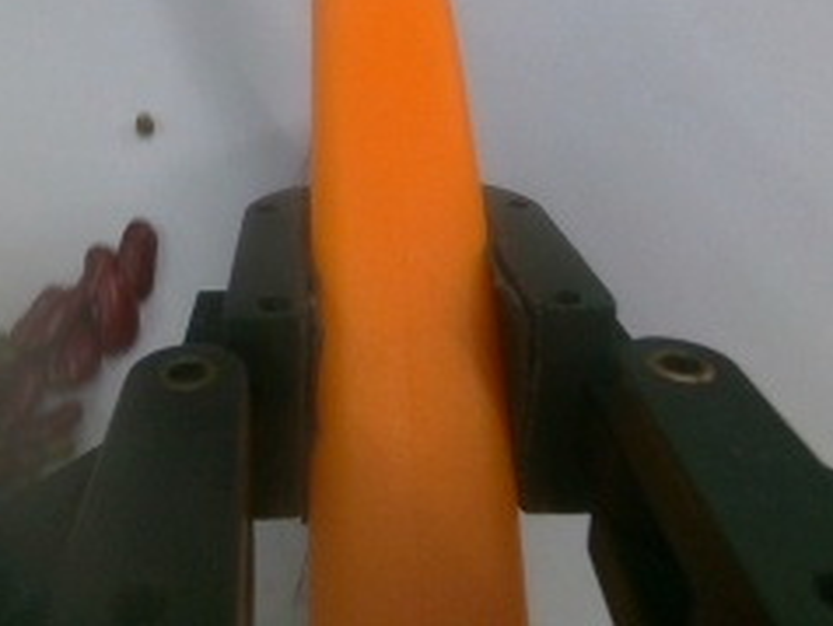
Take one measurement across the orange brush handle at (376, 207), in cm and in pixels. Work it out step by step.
Physical size ≈ 2.0 cm
Edge pixels: (314, 209), (482, 204)
Size in pixels = sqrt((482 - 314)^2 + (209 - 204)^2) = 168 px
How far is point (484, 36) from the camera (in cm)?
20.6
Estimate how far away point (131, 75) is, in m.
0.19
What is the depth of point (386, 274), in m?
0.08
